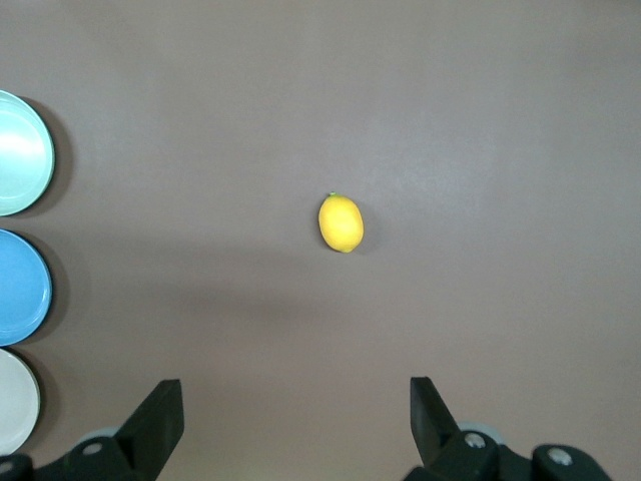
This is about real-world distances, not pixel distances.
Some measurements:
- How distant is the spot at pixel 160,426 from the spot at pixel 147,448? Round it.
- 1cm
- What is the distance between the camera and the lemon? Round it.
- 57cm
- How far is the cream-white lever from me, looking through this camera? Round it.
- No cream-white lever in this image
